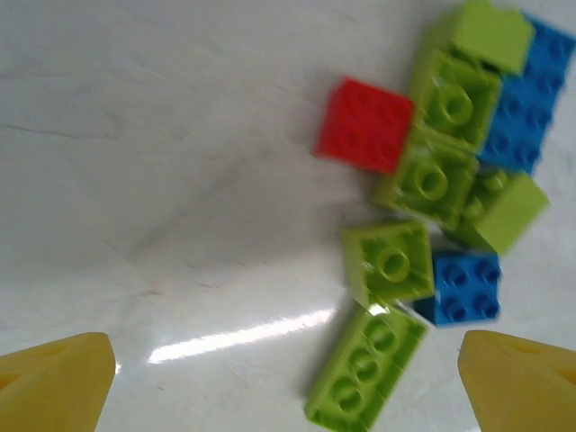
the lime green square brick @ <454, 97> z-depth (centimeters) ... 15
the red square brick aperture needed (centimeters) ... 3
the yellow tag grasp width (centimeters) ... Not in frame
